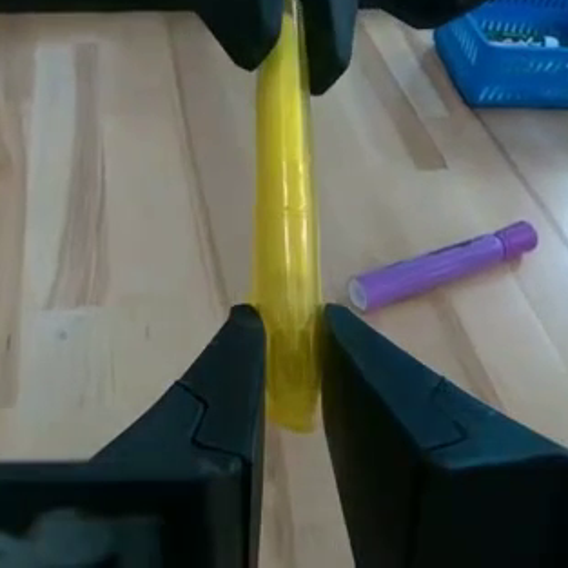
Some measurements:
Applying a synthetic depth-of-field filter focused right near the lens, which would lose less detail, the purple marker located at <400, 280> or the yellow marker located at <287, 265>?
the yellow marker
With x increasing rightward in the image, would sorting the list [the purple marker located at <400, 280>, the yellow marker located at <287, 265>] by ascending x leave it unchanged?
no
If the frame were rotated by one half-turn, where would the purple marker located at <400, 280> sit relative to the yellow marker located at <287, 265>, left or right?
left
Would the yellow marker located at <287, 265> need a longer hook than the purple marker located at <400, 280> to pull it in to the camera?
no
